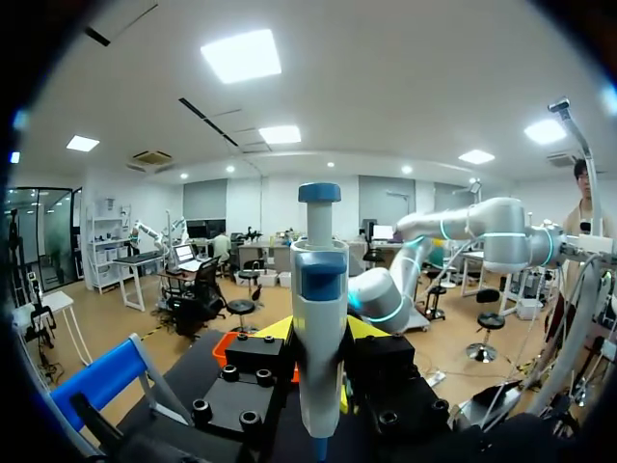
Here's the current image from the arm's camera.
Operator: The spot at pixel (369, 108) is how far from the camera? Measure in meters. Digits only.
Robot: 2.062
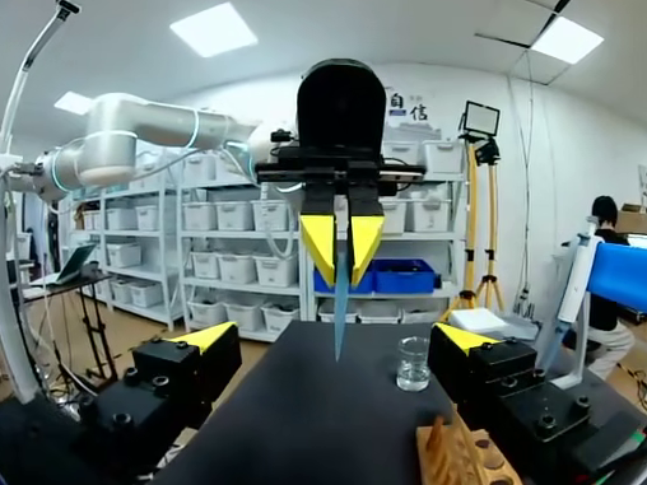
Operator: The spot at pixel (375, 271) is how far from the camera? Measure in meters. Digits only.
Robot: 1.812
